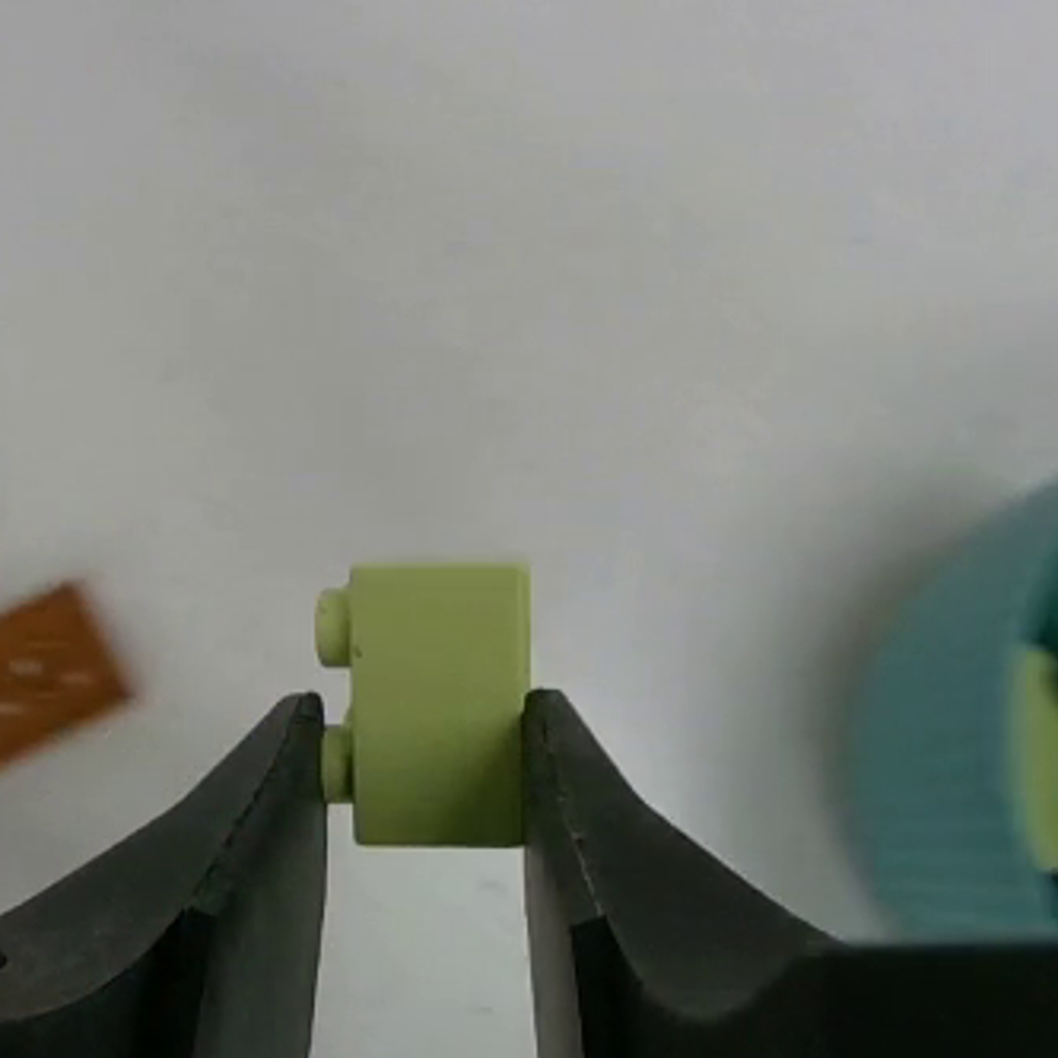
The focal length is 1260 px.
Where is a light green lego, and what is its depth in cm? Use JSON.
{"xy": [427, 637], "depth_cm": 14.2}
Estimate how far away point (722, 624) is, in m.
0.320
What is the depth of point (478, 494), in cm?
31.9
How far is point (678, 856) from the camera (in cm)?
9.3
